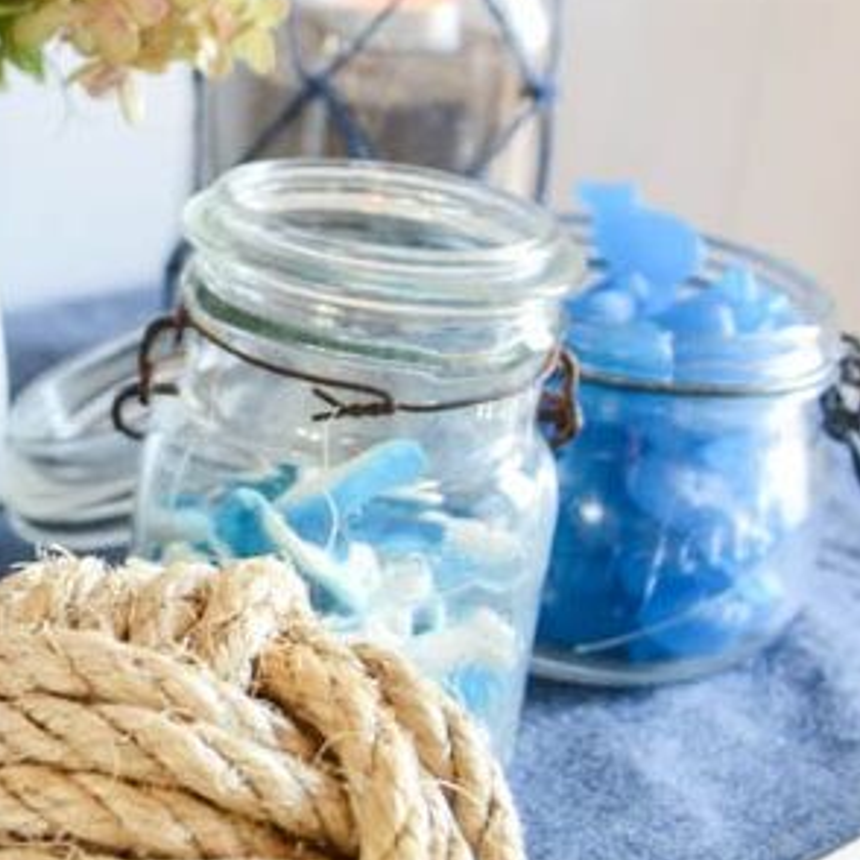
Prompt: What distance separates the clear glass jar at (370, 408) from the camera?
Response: The estimated depth of the clear glass jar at (370, 408) from the camera is 74.9 centimeters.

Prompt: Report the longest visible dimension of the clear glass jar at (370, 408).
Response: A ruler laid along the clear glass jar at (370, 408) would read about 11.9 centimeters.

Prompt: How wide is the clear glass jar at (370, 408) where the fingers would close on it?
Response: In reality, the clear glass jar at (370, 408) is 8.3 centimeters wide.

